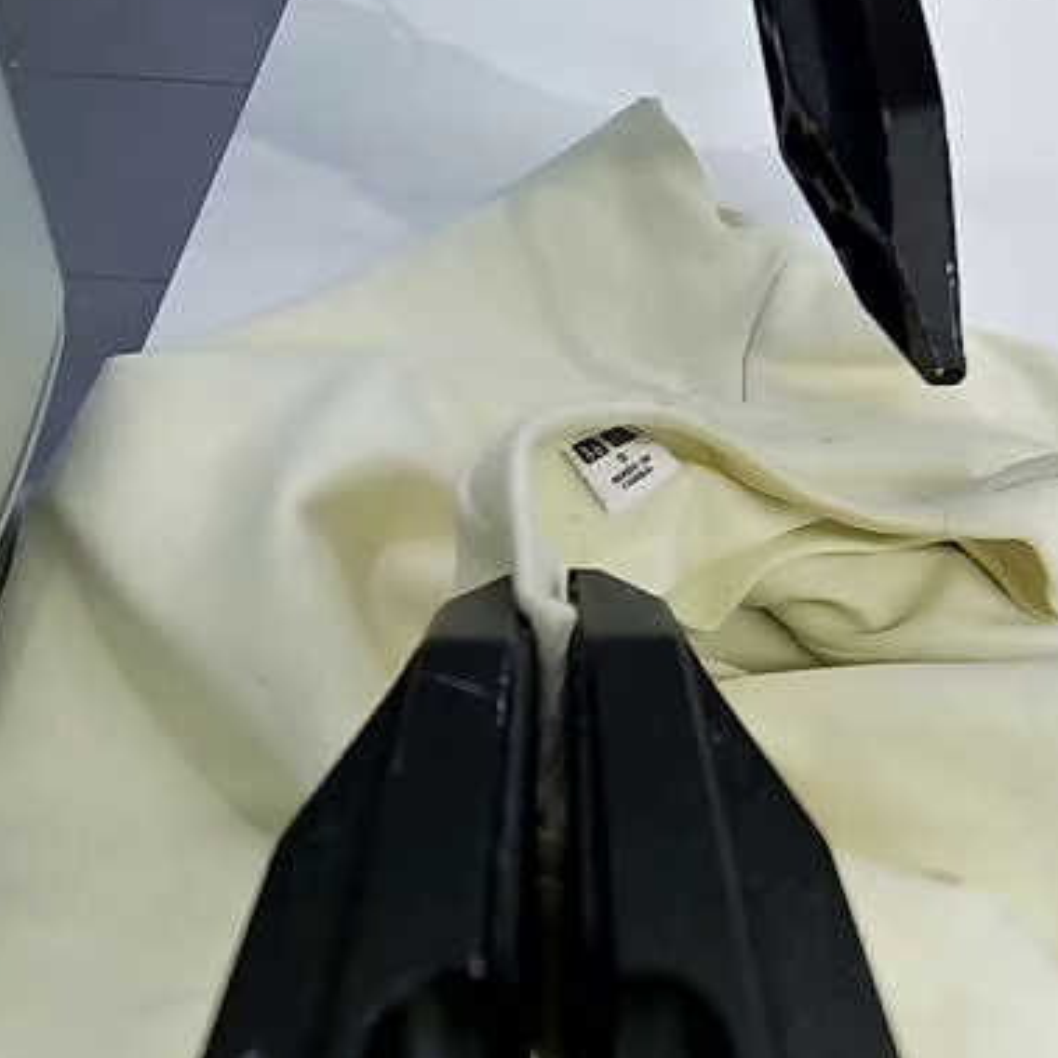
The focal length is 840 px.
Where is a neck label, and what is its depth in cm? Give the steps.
Location: (621, 473)
Endpoints: (600, 430), (647, 496)
Size in pixels = √((647 - 600)² + (496 - 430)²) = 81 px
Real size ≈ 1.4 cm
Distance = focal length · real size / size in pixels = 840 · 1.4 / 81 = 14.5 cm
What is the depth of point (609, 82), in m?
0.27
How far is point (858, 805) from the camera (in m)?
0.12
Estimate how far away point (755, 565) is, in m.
0.15
